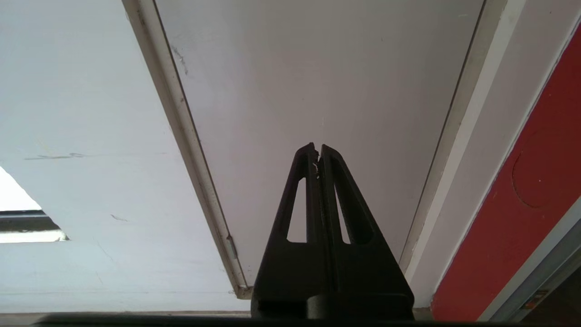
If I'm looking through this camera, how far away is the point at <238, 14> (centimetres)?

Estimated at 46.7cm.

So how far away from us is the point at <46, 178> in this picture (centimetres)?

It's roughly 67.5cm from the lens.

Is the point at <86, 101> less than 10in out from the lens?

no

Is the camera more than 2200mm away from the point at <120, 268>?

no

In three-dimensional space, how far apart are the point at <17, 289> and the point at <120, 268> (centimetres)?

46.6cm

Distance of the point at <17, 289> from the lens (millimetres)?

The depth is 1051mm.

